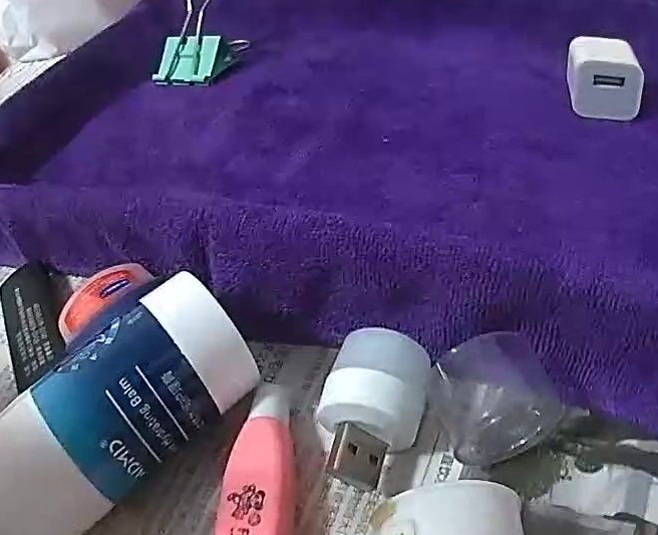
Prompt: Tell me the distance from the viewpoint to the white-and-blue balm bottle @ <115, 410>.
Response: 5.2 inches

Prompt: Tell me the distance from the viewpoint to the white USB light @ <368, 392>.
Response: 5.1 inches

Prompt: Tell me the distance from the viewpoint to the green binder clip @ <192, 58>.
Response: 12.2 inches

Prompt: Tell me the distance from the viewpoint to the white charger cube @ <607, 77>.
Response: 8.5 inches

